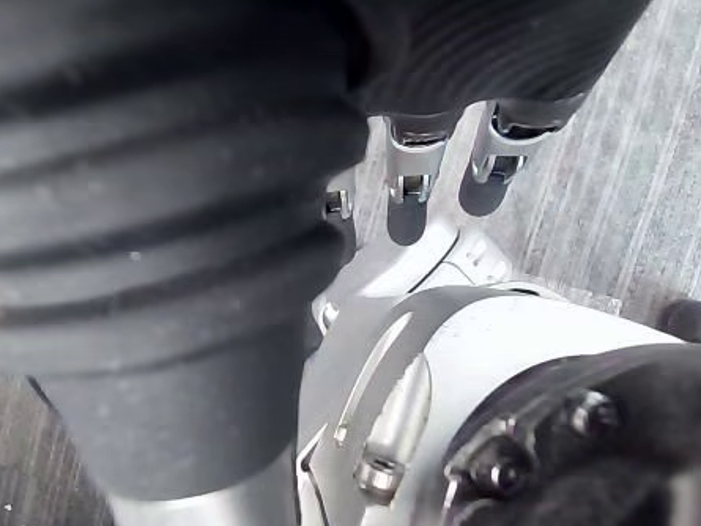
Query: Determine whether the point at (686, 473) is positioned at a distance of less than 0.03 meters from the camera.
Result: Nope.
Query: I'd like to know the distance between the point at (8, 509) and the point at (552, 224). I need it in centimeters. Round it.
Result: 89 centimeters.
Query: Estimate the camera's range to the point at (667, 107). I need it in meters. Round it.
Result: 0.70 meters.
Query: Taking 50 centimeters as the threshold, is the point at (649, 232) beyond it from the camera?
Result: Yep.
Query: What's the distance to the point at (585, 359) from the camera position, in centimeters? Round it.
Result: 10 centimeters.
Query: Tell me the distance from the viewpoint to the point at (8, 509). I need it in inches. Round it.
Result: 25 inches.
